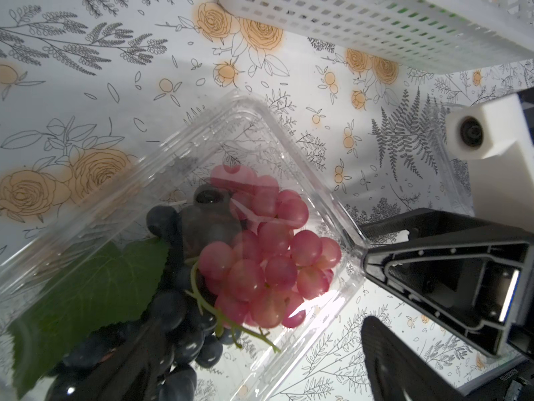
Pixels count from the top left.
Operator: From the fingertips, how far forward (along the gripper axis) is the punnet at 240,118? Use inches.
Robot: I'd say 5.3 inches.
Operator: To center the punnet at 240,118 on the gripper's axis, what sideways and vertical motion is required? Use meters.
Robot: It's 0.016 meters left and 0.059 meters up.
